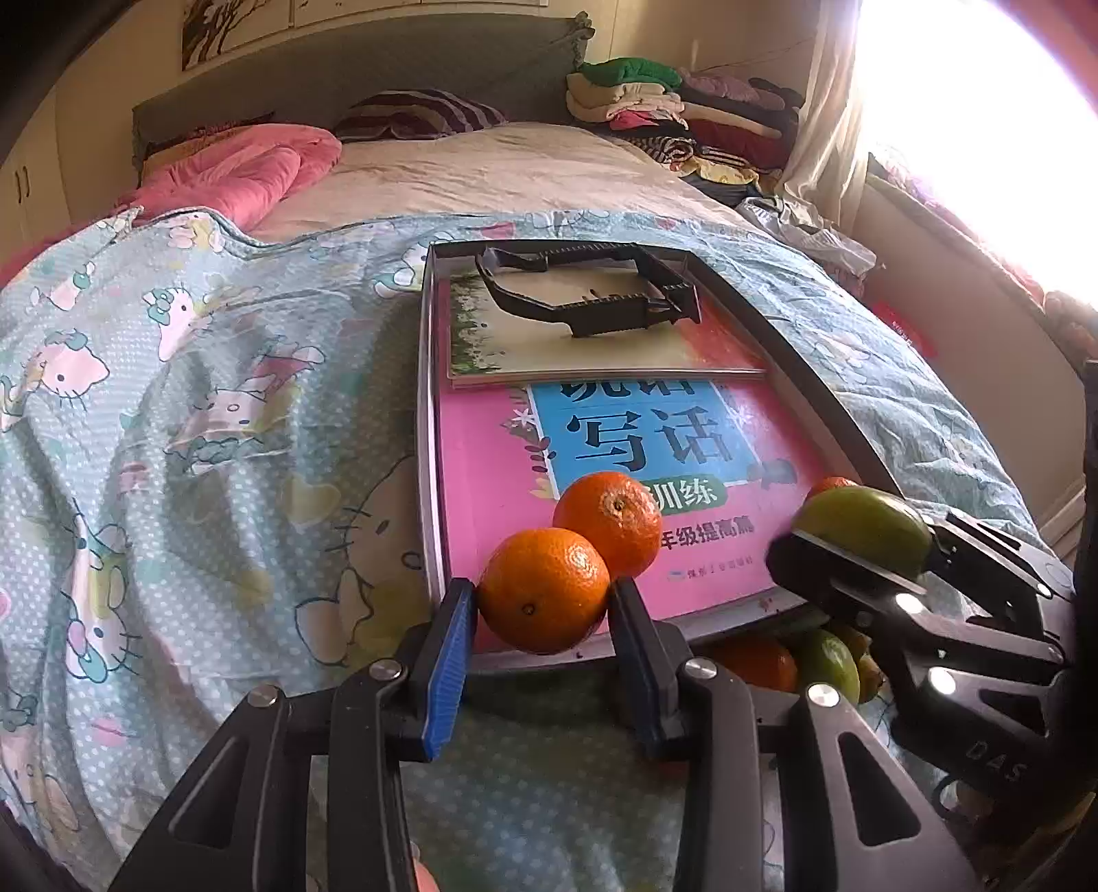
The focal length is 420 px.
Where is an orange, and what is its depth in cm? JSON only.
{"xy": [543, 595], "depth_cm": 10.9}
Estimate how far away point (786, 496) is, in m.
0.20
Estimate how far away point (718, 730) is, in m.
0.06
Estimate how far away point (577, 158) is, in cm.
74.8
